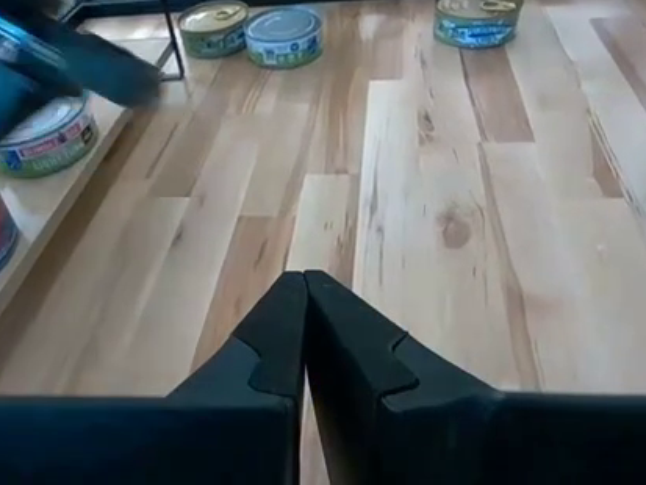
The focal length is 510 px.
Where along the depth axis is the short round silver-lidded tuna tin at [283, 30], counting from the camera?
I'd estimate 531 millimeters.

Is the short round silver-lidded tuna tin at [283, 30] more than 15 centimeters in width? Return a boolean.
False

